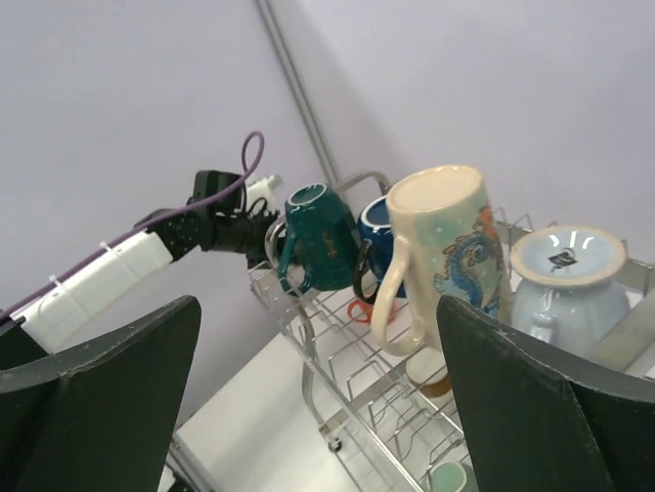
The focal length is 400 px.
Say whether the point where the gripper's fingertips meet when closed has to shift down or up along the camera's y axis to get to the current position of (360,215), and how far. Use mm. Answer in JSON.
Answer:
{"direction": "up", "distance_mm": 56}

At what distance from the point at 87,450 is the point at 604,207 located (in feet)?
2.625

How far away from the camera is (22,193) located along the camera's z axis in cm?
67.2

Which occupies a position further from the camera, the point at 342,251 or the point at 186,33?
the point at 186,33

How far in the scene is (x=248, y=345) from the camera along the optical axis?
1.013 meters

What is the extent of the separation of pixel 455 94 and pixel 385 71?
0.520 feet

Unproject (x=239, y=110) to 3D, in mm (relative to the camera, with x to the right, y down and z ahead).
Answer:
(-199, -316, 909)

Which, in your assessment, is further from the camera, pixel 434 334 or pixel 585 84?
pixel 585 84

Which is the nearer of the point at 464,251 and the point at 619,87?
the point at 464,251

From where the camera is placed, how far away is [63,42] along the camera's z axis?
26.80 inches

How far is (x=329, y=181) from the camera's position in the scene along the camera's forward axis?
110.5 centimetres

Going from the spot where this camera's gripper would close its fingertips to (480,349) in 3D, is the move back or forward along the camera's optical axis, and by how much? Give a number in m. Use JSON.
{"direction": "back", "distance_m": 0.040}

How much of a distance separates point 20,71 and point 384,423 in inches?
32.92

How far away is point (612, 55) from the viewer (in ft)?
1.795

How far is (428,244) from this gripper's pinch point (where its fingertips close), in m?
0.166

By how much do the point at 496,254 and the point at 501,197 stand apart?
54.9cm

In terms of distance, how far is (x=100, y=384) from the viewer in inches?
3.29

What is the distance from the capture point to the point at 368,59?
81.8cm

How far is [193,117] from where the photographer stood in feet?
2.768

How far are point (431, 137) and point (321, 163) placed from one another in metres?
0.340

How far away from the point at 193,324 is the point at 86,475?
0.215ft

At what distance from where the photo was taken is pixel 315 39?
877mm

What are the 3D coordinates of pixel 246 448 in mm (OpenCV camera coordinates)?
(-153, 375, 752)

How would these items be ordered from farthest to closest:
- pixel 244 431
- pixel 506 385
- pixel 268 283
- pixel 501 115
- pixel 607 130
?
pixel 244 431
pixel 501 115
pixel 607 130
pixel 268 283
pixel 506 385

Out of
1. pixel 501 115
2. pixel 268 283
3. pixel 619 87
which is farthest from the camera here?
pixel 501 115

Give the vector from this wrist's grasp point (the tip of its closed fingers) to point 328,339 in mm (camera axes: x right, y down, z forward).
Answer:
(5, 185, 765)

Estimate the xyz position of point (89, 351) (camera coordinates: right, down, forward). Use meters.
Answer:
(-0.055, 0.023, 0.091)
